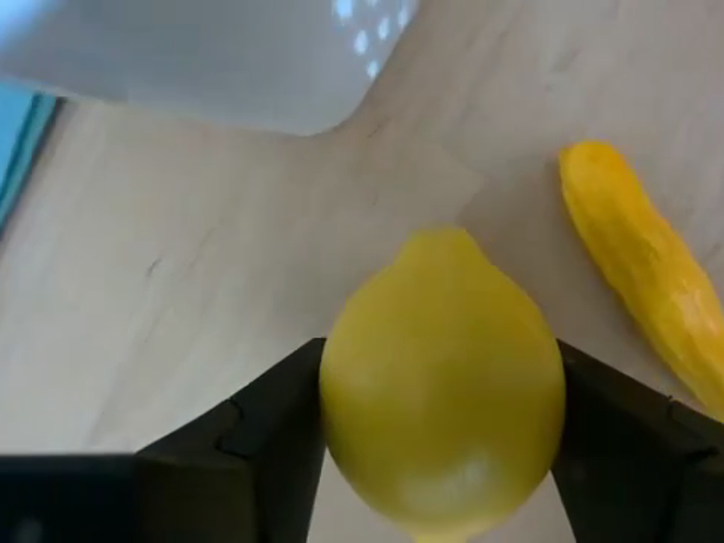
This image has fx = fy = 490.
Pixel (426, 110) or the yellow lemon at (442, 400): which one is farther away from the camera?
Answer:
Pixel (426, 110).
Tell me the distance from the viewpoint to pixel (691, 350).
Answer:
9.0 cm.
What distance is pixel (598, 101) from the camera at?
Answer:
9.6 cm.
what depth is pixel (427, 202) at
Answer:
10.5 cm.
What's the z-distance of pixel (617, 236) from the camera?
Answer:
9.1 cm.
